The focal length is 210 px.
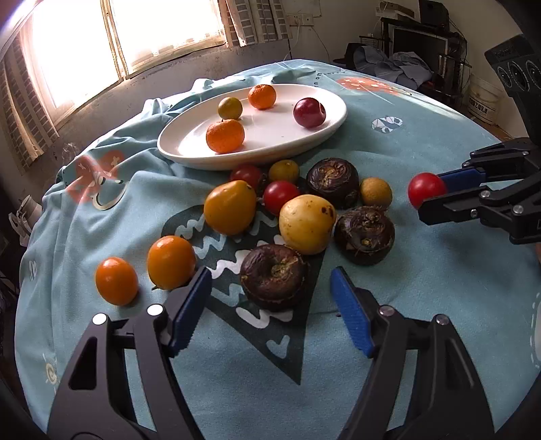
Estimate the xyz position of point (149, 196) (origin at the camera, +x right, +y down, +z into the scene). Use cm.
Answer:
(-13.1, -2.0, 19.7)

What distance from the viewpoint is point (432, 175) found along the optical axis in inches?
4.30

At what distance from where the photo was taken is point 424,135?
0.681 ft

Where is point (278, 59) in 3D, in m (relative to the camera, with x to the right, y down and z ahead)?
(0.043, -0.907, 0.964)

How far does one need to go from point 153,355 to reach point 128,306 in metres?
0.111

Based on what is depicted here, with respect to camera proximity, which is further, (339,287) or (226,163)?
(226,163)

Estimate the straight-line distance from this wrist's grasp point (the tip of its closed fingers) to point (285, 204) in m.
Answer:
0.043

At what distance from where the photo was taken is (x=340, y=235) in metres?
0.131

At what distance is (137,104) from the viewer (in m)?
0.783

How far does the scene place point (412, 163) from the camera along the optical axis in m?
0.163

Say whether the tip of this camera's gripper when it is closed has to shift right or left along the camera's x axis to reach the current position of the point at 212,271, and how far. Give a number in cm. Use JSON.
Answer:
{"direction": "left", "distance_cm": 4.2}

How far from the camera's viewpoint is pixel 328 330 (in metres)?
0.103

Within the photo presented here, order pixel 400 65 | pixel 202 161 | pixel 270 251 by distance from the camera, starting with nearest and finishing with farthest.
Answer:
pixel 270 251 → pixel 202 161 → pixel 400 65

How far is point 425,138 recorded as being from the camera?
20.4 cm

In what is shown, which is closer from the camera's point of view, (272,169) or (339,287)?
(339,287)

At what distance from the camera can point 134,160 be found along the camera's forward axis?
0.798 feet

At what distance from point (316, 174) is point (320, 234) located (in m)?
0.061

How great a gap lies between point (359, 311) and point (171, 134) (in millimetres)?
302

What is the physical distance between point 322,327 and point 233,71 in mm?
1194

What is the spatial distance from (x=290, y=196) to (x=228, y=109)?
20.3 cm

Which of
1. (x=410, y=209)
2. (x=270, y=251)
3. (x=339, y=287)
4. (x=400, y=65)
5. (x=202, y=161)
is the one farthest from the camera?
(x=400, y=65)

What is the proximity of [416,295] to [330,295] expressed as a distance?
0.060 m

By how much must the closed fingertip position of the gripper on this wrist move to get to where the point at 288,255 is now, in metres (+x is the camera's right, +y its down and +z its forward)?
(0.011, -0.011, -0.009)

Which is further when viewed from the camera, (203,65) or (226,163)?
(203,65)

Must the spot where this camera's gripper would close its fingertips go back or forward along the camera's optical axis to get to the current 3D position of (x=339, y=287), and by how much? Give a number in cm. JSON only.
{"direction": "back", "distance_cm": 3.0}

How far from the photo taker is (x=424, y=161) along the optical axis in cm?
17.6

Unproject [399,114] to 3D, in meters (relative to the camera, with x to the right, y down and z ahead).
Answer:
(0.196, -0.153, 0.245)
